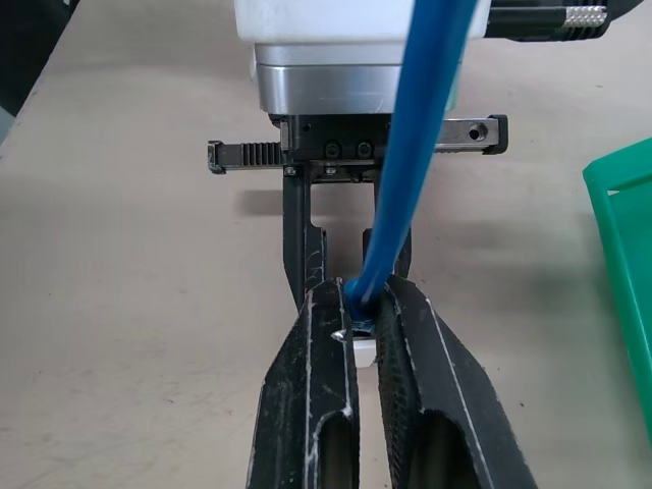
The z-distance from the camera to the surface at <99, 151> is 19.1 centimeters.
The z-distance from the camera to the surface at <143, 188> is 18.2 centimeters.
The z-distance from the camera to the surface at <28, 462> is 13.6 centimeters.
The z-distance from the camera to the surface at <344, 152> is 12.5 centimeters.
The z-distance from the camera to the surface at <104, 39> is 22.3 centimeters.
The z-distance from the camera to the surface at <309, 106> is 9.8 centimeters.
